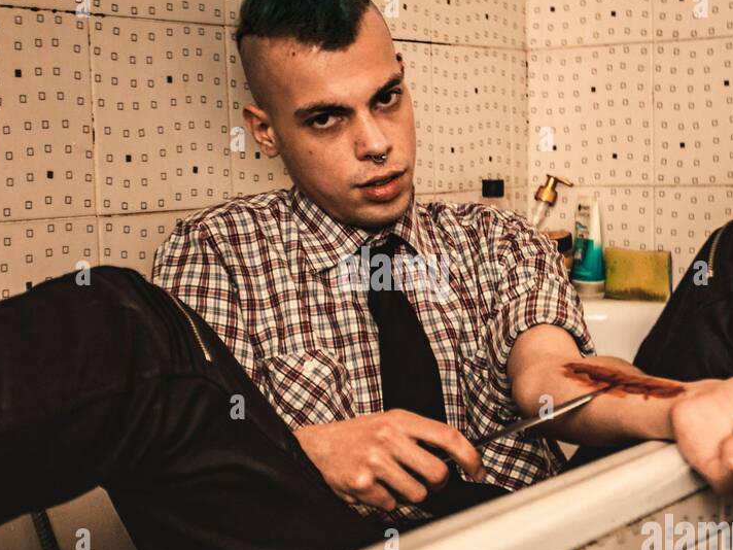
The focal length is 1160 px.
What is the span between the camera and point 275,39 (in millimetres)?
1541

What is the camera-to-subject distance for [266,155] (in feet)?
5.81

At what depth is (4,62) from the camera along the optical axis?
149cm

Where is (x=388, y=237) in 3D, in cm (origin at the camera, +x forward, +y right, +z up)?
(158, 3, 5)

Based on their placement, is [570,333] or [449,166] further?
[449,166]

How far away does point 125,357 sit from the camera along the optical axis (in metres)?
0.95

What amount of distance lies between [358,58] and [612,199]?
978 mm

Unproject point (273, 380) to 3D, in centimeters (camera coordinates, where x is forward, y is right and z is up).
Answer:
(147, -12, -13)

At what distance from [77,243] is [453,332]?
524 millimetres

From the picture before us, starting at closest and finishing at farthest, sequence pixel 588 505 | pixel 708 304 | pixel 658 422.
1. pixel 588 505
2. pixel 658 422
3. pixel 708 304

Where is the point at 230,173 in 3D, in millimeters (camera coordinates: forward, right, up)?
(1796, -209, 155)

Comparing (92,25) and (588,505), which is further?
(92,25)

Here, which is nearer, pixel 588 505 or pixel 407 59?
pixel 588 505

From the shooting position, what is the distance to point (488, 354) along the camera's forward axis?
5.14 ft

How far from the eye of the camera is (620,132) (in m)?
2.31

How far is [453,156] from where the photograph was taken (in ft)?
7.34

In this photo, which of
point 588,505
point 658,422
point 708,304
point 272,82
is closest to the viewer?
point 588,505

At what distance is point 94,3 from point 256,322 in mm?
494

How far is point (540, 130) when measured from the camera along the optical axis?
2417mm

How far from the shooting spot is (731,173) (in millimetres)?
2176

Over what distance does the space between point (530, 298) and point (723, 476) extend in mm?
548

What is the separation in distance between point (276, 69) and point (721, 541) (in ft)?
2.75

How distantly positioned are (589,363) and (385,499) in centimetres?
35
